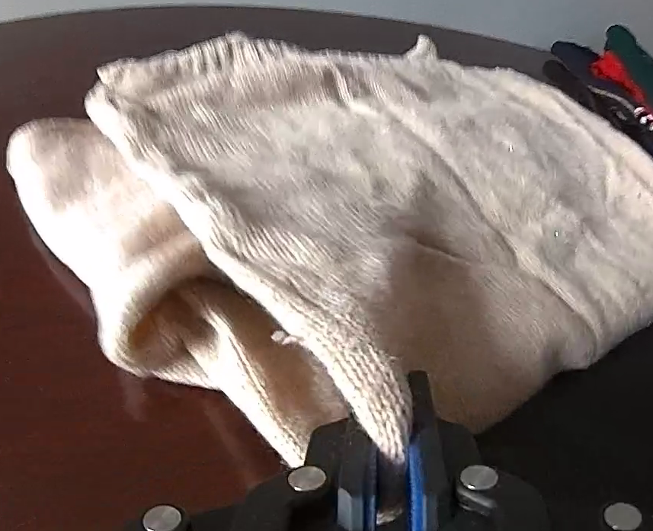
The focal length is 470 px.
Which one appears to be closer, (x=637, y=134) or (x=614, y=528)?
(x=614, y=528)

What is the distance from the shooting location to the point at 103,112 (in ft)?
0.687

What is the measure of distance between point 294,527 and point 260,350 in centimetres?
7.5

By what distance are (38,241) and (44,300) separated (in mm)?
36

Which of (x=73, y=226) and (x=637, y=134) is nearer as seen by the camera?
(x=73, y=226)

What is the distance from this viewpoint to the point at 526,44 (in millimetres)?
609

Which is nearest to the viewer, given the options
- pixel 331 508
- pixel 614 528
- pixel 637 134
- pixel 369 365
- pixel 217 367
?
pixel 614 528

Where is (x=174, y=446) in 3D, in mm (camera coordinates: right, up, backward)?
(-55, -64, -154)

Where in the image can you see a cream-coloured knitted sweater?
(381, 190)

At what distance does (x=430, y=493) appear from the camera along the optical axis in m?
0.072

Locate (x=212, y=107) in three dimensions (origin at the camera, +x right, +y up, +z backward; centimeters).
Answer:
(-6.1, 8.1, -23.0)

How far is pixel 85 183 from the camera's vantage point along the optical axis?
191 millimetres

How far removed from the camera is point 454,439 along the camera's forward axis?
87 mm

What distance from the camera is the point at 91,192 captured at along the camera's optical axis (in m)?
0.187

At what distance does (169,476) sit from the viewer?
0.145m

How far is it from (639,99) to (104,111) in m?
0.578

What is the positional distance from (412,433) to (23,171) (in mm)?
216

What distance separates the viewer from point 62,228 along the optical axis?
179mm
